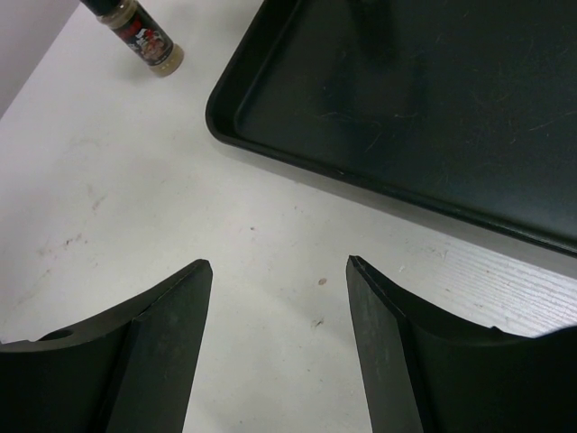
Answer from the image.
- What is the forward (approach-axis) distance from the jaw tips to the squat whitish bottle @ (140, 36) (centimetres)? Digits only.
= 26.9
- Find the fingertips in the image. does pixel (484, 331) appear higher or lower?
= lower
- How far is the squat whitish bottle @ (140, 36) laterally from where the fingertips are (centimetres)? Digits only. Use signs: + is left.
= +13.6
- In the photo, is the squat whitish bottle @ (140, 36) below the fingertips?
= no
